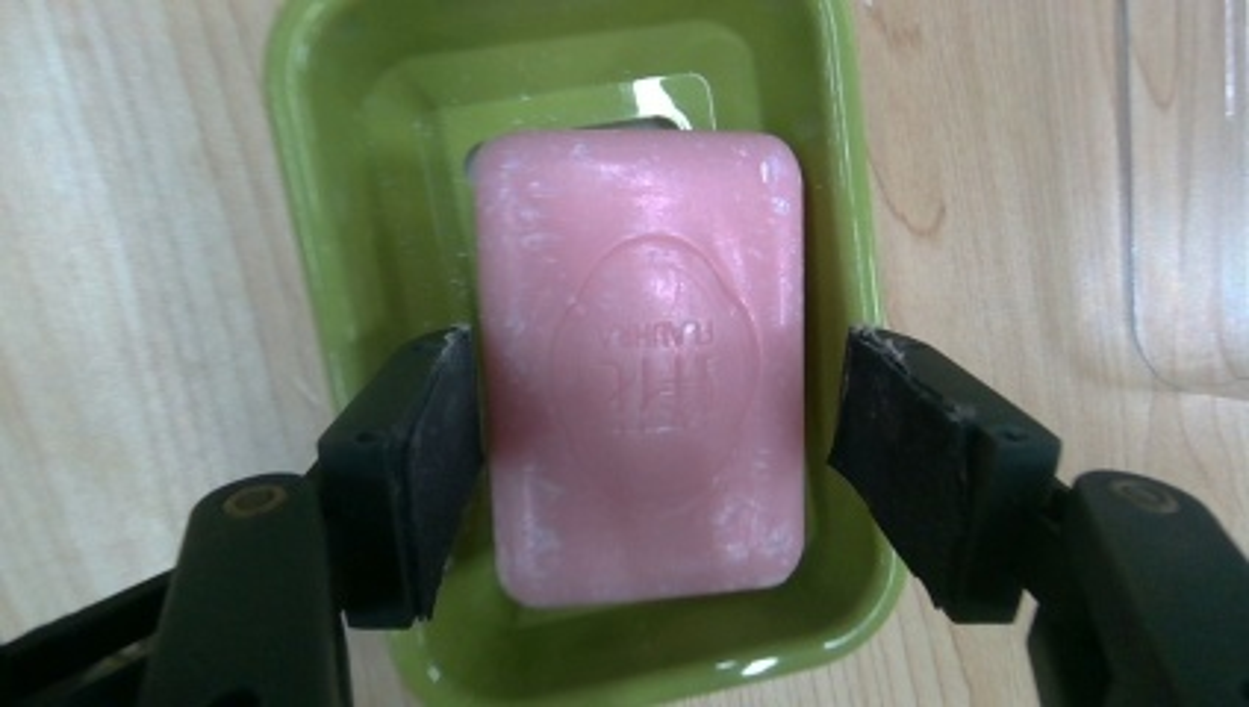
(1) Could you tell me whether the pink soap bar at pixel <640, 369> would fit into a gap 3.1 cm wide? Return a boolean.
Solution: false
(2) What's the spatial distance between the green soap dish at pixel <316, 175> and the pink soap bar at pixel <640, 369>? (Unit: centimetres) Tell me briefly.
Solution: 5.6 cm or so.
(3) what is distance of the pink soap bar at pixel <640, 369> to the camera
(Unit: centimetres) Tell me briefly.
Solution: Somewhere near 8.8 cm.
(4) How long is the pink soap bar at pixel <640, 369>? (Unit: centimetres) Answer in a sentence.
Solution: My estimate is 7.2 cm.
